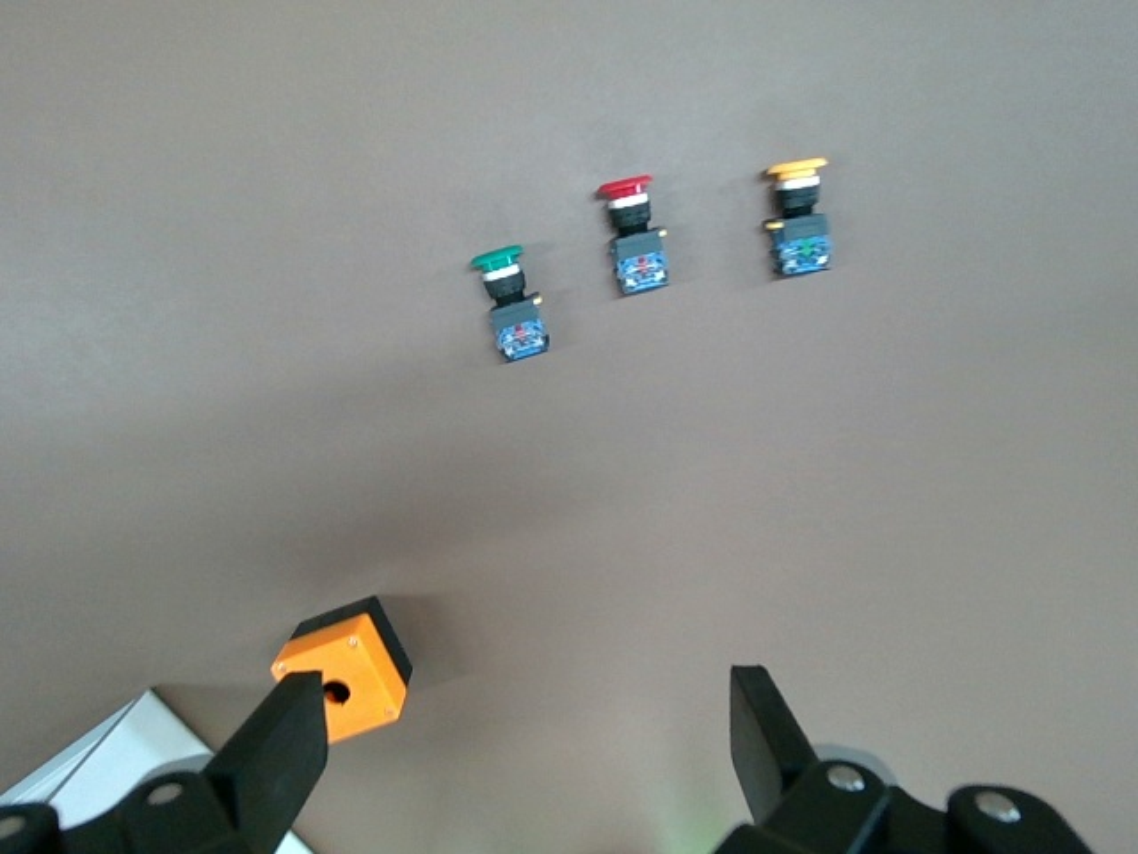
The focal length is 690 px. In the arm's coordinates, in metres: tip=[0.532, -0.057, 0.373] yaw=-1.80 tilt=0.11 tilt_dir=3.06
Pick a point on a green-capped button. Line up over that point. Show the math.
Green-capped button: pixel (507, 303)
Going straight down, the gripper lands at: (545, 396)
Offset right in the image: about -0.026 m
Offset up in the image: about 0.071 m
Image right, in the arm's axes = (cos(yaw), sin(yaw)) = (cos(-1.80), sin(-1.80)) = (-0.227, -0.974)
Image up, in the arm's axes = (-sin(yaw), cos(yaw)) = (0.974, -0.227)
Move = offset right * image right + offset up * image up = -0.026 * (-0.227, -0.974) + 0.071 * (0.974, -0.227) = (0.075, 0.009) m
New position = tip + move = (0.532, -0.057) + (0.075, 0.009) = (0.607, -0.048) m
Distance to move = sqrt(0.075^2 + 0.009^2) = 0.076 m
Lined up to begin with (within 0.02 m)? 0.076 >= 0.02, so no
